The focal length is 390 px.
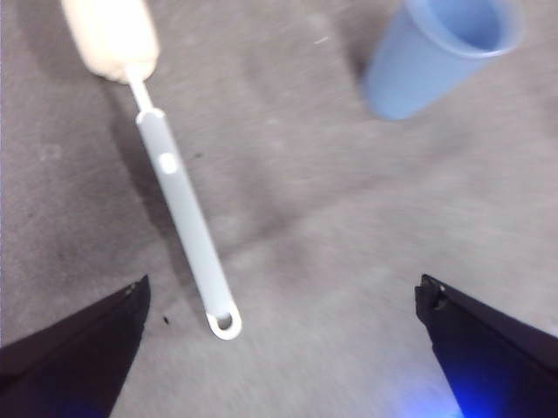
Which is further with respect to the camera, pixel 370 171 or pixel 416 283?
pixel 370 171

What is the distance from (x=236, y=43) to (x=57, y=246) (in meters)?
0.219

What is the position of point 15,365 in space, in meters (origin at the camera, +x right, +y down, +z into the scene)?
(-0.044, 0.025, 0.064)

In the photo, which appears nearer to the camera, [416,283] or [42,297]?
[42,297]

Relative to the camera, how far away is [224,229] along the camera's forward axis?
289 millimetres

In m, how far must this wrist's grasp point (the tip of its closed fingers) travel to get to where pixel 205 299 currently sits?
0.149

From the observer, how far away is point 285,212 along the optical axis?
1.008 ft

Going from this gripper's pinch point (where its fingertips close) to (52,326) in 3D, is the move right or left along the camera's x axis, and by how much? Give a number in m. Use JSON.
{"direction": "left", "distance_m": 0.048}

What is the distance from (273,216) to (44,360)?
0.782 ft

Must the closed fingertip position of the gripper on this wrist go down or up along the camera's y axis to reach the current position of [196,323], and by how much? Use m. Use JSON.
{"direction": "down", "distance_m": 0.049}

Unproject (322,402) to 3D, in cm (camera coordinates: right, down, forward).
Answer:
(2.5, 13.1, 26.9)

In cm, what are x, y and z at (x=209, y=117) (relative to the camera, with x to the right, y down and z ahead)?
(-6.1, -7.4, 31.7)

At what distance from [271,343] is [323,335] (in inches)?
1.53

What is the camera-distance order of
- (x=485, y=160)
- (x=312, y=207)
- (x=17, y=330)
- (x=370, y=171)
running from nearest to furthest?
(x=17, y=330)
(x=312, y=207)
(x=370, y=171)
(x=485, y=160)

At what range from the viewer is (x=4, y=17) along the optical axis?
0.300 m

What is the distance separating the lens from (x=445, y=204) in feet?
1.152

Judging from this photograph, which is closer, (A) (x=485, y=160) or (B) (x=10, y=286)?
(B) (x=10, y=286)

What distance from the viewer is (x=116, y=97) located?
0.991 feet

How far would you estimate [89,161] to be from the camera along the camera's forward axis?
0.921ft

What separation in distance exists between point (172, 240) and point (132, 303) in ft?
0.583

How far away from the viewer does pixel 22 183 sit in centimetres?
26.4

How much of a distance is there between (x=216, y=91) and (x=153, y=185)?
3.86 inches

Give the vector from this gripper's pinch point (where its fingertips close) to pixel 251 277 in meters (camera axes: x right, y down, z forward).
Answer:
(-0.024, 0.022, 0.151)

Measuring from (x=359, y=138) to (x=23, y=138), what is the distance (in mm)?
258

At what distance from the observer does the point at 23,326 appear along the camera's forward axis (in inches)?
9.36

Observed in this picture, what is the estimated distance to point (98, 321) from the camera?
0.291 feet

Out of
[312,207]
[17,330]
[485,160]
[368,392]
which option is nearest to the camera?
[17,330]
